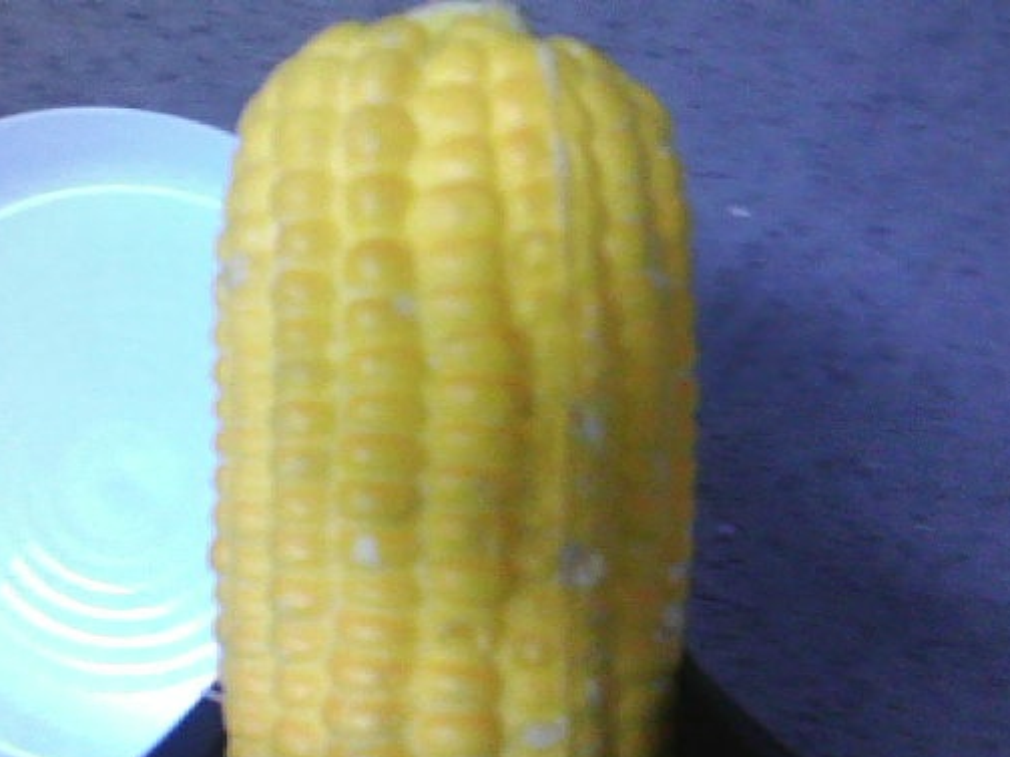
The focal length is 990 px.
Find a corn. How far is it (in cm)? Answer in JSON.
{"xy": [456, 352], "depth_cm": 8.0}
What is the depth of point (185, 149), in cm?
25.9
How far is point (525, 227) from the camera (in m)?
0.082
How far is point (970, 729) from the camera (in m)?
0.245
